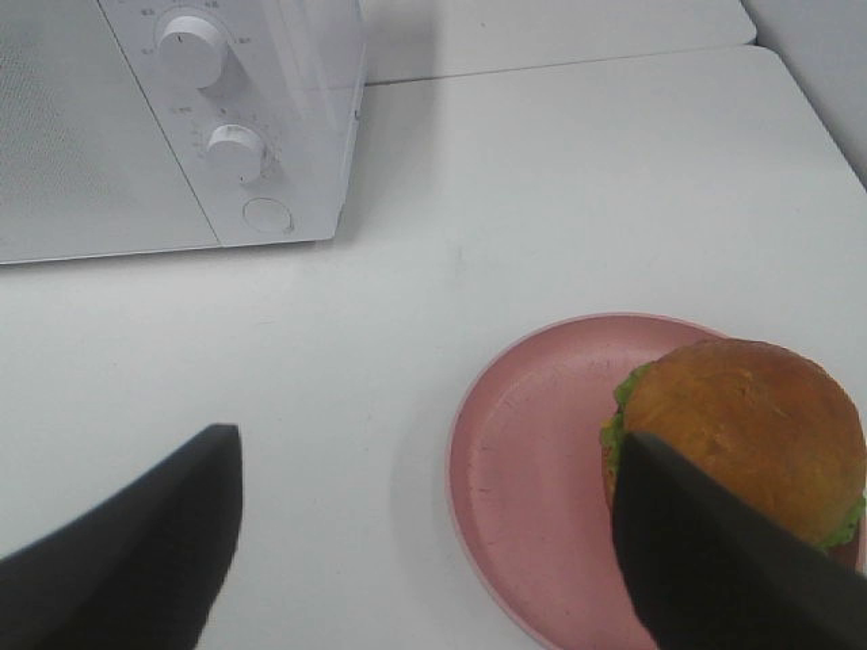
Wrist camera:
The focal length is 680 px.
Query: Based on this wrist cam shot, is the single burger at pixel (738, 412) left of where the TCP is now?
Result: No
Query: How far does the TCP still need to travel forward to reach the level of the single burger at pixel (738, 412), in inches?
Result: 5.7
